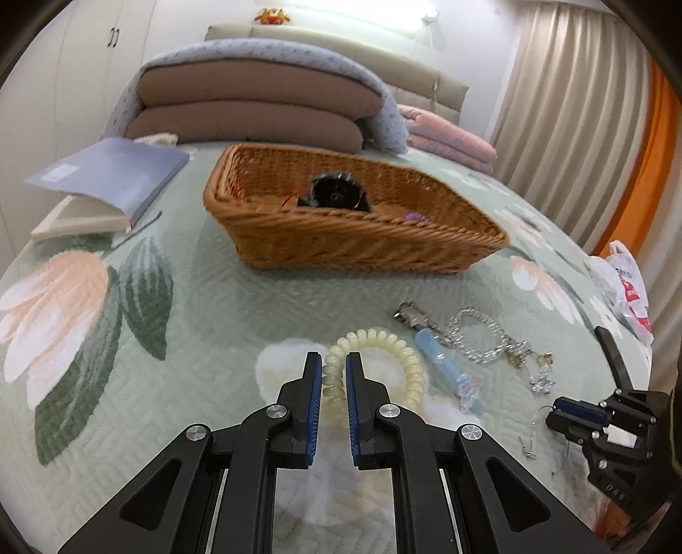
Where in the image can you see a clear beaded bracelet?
(478, 337)

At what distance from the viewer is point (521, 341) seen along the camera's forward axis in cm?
21.0

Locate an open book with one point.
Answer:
(111, 179)

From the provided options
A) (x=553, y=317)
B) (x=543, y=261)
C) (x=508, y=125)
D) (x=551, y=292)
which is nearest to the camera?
(x=553, y=317)

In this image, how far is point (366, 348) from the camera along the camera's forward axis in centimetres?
16.8

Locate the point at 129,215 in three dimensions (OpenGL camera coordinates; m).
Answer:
(-0.208, 0.077, -0.198)

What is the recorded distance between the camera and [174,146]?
1.370 ft

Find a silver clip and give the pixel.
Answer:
[411,315]

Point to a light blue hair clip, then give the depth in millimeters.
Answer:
(443, 367), 161 millimeters

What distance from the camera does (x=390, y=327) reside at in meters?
0.188

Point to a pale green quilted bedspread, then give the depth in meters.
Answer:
(213, 324), 0.155 meters

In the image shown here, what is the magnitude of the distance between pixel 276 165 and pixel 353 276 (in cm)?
16.9

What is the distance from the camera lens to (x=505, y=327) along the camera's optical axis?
8.63 inches

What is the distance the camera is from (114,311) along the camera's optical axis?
0.447ft

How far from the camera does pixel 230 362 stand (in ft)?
0.455

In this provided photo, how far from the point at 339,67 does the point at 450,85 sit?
1.574 metres

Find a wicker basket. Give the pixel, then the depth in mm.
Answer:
[341, 243], 189 mm

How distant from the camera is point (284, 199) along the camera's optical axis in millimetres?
286

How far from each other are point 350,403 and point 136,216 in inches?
10.87

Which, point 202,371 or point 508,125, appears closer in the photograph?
point 202,371

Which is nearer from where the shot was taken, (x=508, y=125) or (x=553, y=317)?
(x=553, y=317)

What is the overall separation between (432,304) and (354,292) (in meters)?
0.072

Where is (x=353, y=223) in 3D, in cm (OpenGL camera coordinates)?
(1.1, 4.2, -15.9)
